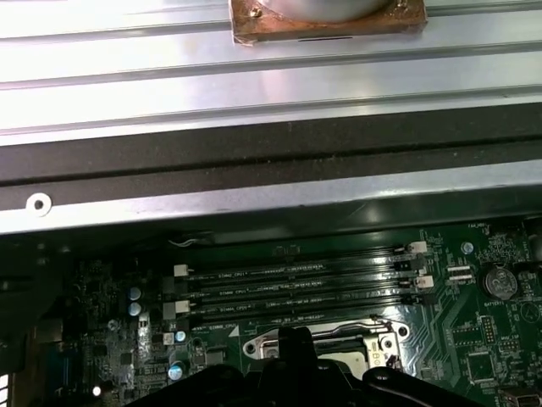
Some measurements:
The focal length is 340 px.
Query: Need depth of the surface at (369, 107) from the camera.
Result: 26.1 centimeters
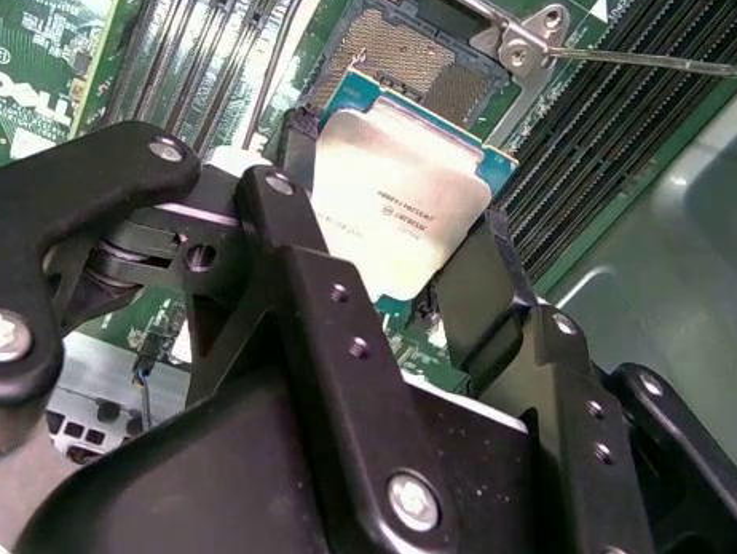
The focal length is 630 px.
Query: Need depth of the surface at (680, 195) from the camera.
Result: 20.5 centimeters
